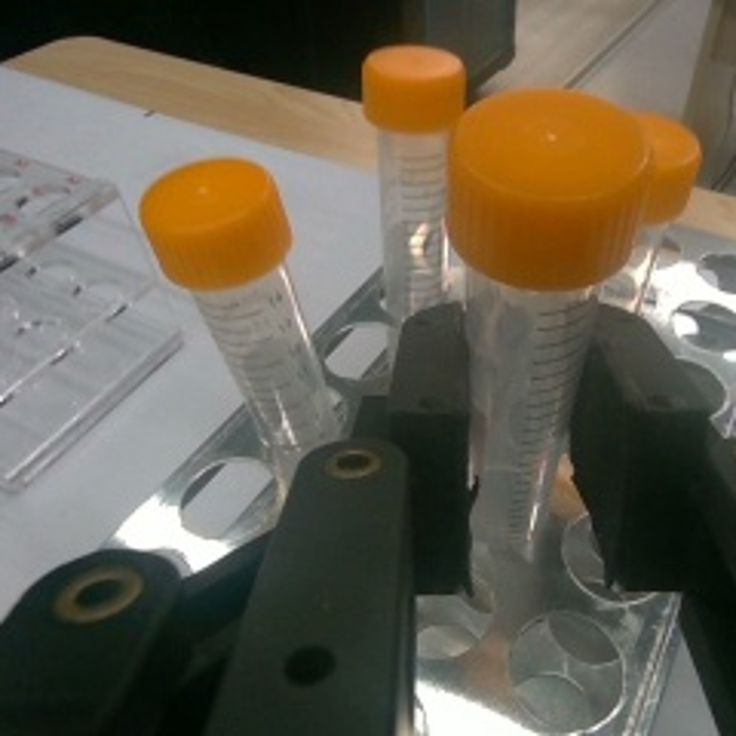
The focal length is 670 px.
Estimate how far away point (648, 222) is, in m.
0.117
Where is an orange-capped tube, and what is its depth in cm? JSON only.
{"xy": [547, 145], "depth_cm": 5.9}
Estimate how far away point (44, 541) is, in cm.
20.5
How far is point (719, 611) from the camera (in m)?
0.076
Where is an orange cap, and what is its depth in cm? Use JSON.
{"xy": [213, 213], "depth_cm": 9.6}
